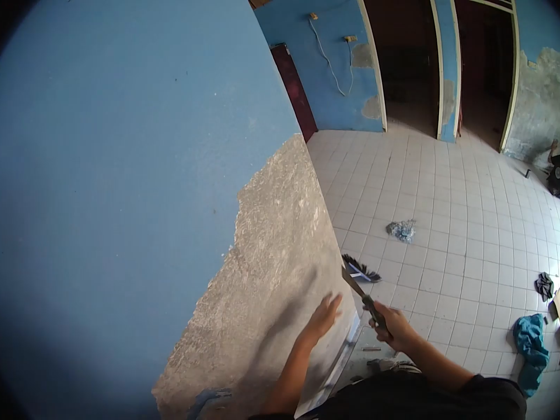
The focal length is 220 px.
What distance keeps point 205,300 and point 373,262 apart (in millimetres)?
1830

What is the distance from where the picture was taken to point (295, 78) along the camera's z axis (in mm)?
2650

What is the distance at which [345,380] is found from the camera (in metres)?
0.977

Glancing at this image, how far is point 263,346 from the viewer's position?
378 mm

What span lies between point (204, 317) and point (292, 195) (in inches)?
9.23

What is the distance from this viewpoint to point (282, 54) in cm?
233.1

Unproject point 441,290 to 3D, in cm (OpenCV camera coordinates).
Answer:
(133.0, 67.2, 133.3)

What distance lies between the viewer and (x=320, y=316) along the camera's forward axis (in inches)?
14.71

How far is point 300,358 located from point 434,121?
3.346 meters

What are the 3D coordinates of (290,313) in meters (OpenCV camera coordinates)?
(0.020, 0.231, 0.445)

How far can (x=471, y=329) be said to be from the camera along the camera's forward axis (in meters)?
0.992

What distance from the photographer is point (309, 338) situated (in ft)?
1.111

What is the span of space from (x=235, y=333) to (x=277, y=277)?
12.5cm

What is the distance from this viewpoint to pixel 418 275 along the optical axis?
151.1 centimetres

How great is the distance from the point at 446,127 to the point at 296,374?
3.344m

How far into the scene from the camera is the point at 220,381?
0.917 feet

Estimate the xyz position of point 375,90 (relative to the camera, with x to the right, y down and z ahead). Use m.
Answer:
(1.307, -1.691, 2.488)
